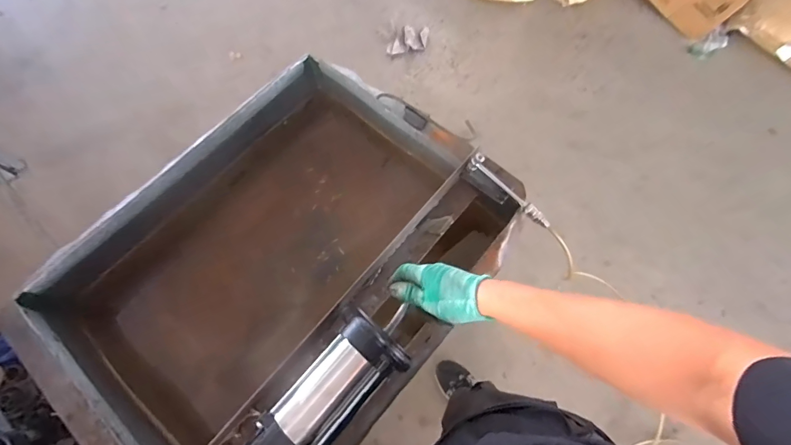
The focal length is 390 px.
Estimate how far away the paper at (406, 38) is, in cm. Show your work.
Opposite edges: (387, 45), (428, 38)
Physical size ≈ 19.0 cm
Size in pixels = √((428 − 387)² + (45 − 38)²) = 42 px
Depth = focal length × physical size / size in pixels = 390 × 19.0 / 42 = 176.4 cm
